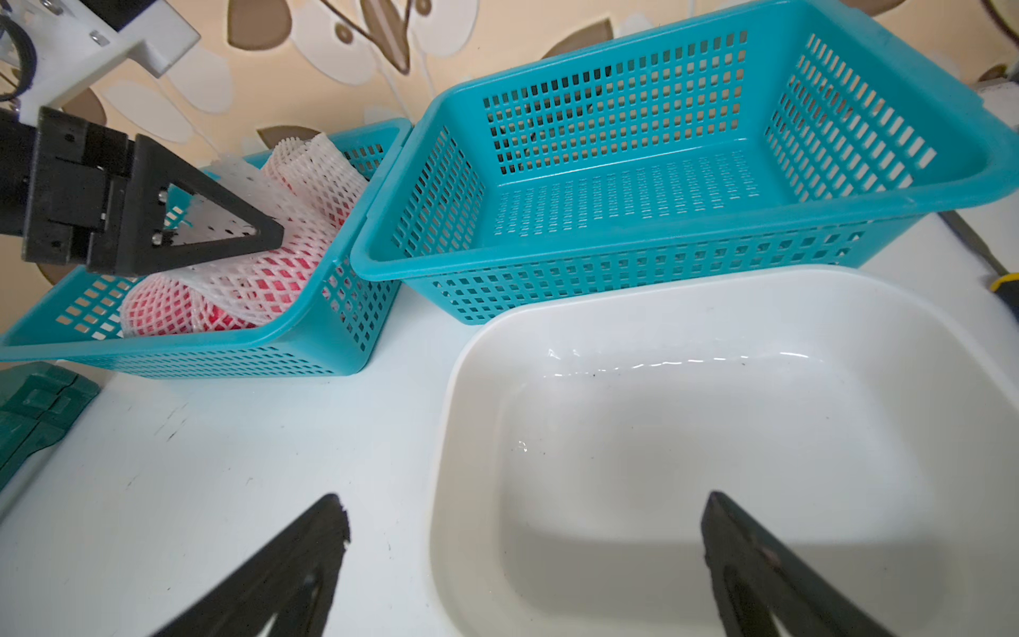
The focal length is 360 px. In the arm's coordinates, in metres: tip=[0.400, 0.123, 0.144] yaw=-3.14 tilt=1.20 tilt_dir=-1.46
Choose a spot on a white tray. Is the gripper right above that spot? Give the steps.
White tray: at (794, 388)
Where the gripper would land: (586, 584)
Gap right in the image ≈ 0.135 m
Gap up in the image ≈ 0.087 m
Image right, in the arm's axes = (cos(yaw), sin(yaw)) = (cos(-3.14), sin(-3.14)) = (-1.000, -0.002)
Image up, in the arm's axes = (-sin(yaw), cos(yaw)) = (0.002, -1.000)
Move = gap right * image right + gap up * image up = 0.135 * (-1.000, -0.002) + 0.087 * (0.002, -1.000) = (-0.135, -0.087) m
Target = tip + move = (0.400, 0.123) + (-0.135, -0.087) = (0.265, 0.036) m
Distance to move = sqrt((-0.135)^2 + (-0.087)^2) = 0.161 m
Lined up (within 0.02 m)? 0.161 >= 0.02, so no
